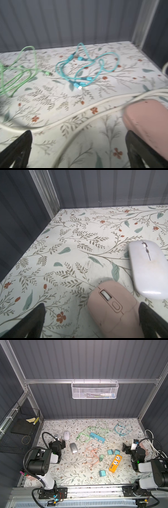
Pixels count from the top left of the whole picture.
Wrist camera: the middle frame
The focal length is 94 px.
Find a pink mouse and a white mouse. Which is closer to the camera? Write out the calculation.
Pink mouse: pixel (114, 309), depth ≈ 11.0 cm
White mouse: pixel (150, 268), depth ≈ 14.9 cm
Depths: 11.0 < 14.9
Closer: pink mouse
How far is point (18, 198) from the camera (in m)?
0.297
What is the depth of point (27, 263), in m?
0.224
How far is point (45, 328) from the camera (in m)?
0.137
